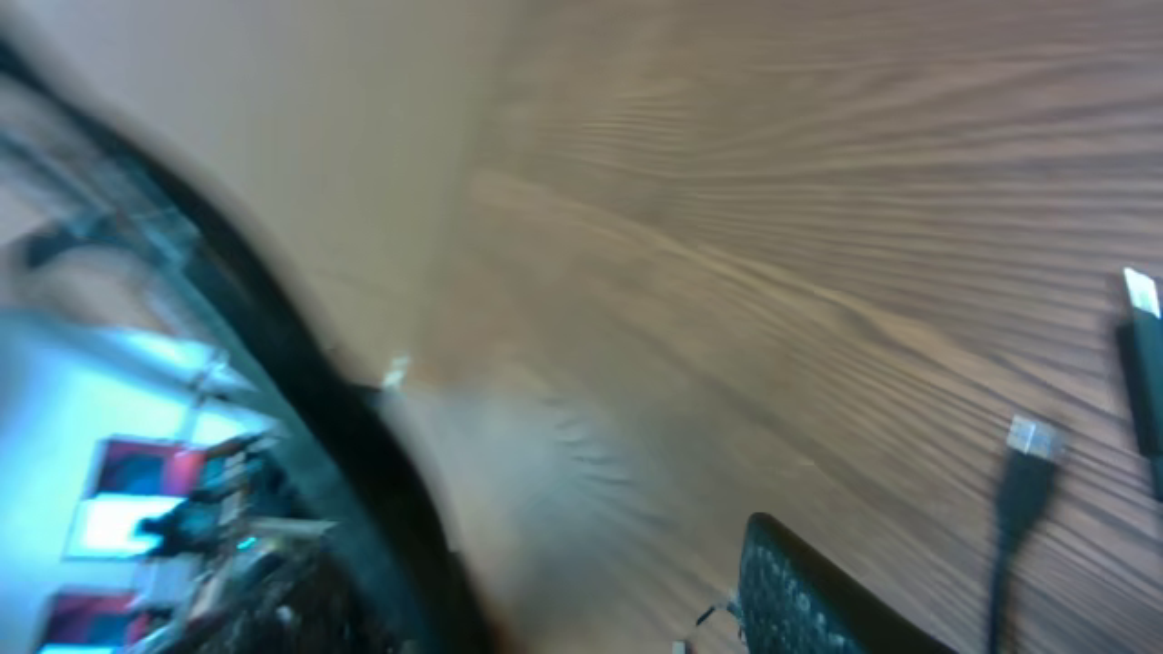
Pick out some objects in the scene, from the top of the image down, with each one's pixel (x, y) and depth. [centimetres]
1. black USB connector: [1140, 336], 20.1 cm
2. black USB cable: [1034, 449], 21.7 cm

